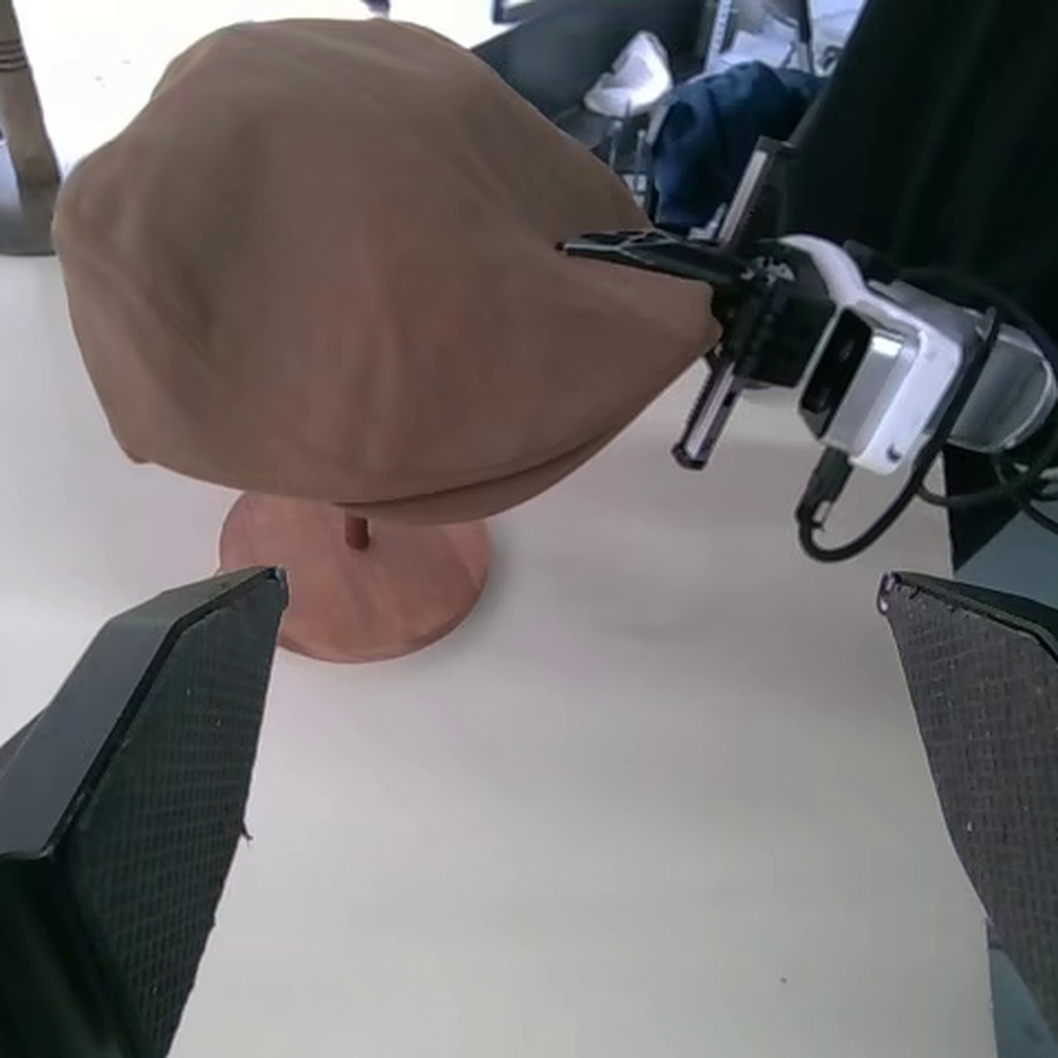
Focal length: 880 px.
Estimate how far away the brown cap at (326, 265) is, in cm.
28.1
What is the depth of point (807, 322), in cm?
32.2
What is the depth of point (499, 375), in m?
0.276
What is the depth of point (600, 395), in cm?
28.8
